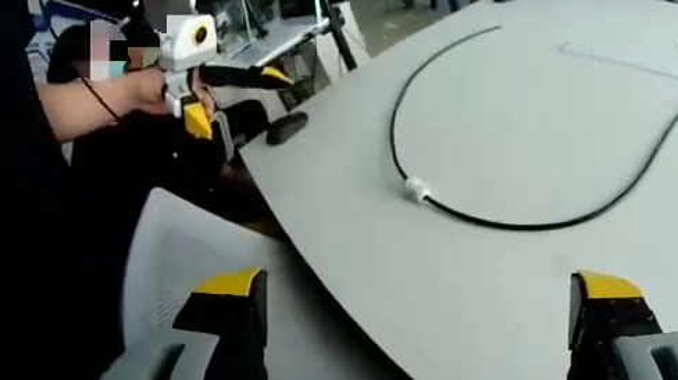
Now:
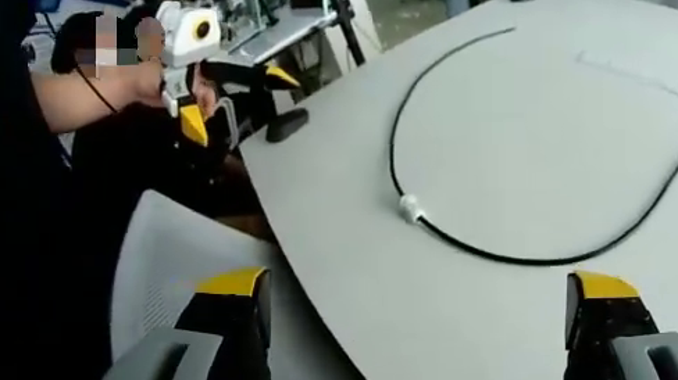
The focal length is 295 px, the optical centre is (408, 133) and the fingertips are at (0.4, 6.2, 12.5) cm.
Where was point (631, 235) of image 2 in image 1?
[620, 202]
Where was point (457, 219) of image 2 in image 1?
[460, 196]
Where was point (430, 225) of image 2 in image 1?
[435, 203]
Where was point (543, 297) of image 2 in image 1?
[544, 261]
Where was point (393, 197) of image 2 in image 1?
[398, 181]
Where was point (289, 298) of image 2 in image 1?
[302, 288]
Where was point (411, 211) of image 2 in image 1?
[417, 192]
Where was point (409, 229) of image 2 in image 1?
[415, 209]
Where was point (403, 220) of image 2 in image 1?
[409, 201]
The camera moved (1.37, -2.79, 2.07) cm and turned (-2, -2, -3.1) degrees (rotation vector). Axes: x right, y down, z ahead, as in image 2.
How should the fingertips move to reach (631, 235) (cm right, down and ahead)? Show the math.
Match in image 1: (620, 202)
Lens distortion: too large to triangulate
Depth: about 21.7 cm
Right of the camera: about 22.1 cm
Down from the camera: about 10.0 cm
From the fingertips = (right, down, depth) - fingertips = (22.1, 10.0, 21.7) - (0.4, 6.2, 12.5) = (21.7, 3.8, 9.2) cm
Between the fingers? no
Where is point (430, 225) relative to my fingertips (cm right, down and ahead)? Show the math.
Match in image 1: (435, 203)
Lens distortion: small
Without the rotation = (435, 203) rotated by (2, 2, 3.1) degrees = (442, 194)
Shift in y = 194 - 225 = -31 px
Pixels from centre = 194 - 133 = 61 px
Depth = (focal length * move down - pixels from centre * move ahead) / shift = (295 * (-2.79) - 61 * 2.07) / (-31) = (-823.05 - 126.27) / (-31) = -949.32 / (-31) = 30.6 cm
Right of the camera: about 2.3 cm
Down from the camera: about 9.9 cm
From the fingertips = (right, down, depth) - fingertips = (2.3, 9.9, 30.6) - (0.4, 6.2, 12.5) = (1.9, 3.7, 18.1) cm
Between the fingers? no
